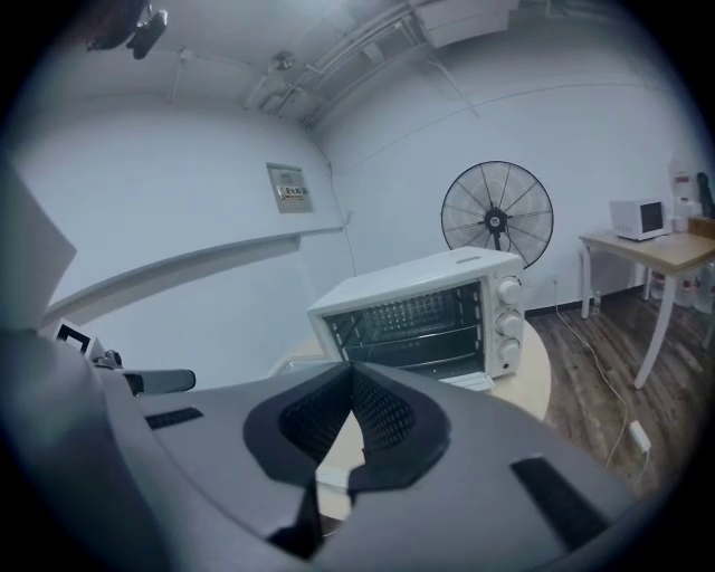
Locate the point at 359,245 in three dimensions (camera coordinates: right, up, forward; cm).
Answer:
(4.9, 46.8, 206.1)

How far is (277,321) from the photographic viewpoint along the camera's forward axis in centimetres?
139.9

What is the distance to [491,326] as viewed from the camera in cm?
25.7

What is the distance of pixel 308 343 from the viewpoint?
0.821m

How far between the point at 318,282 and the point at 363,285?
142.1 cm

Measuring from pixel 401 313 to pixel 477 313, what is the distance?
0.283 m

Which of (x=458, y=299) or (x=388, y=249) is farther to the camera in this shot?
(x=388, y=249)

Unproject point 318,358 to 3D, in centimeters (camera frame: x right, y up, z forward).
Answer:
(-14.5, -30.1, 63.1)

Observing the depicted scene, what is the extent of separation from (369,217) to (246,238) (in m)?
1.318

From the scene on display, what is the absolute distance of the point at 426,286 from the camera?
0.895 ft

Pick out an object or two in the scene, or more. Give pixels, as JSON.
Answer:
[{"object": "wire rack", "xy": [420, 340]}]

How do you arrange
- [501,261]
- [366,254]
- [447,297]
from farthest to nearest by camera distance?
[366,254] > [447,297] > [501,261]

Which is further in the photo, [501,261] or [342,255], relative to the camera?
[342,255]

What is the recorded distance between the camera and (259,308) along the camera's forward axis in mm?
1294

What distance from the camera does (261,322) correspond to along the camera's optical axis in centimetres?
128.9

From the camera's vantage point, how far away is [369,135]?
157.2cm

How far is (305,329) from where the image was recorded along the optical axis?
160.2 centimetres

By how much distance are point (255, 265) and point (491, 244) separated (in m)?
1.877
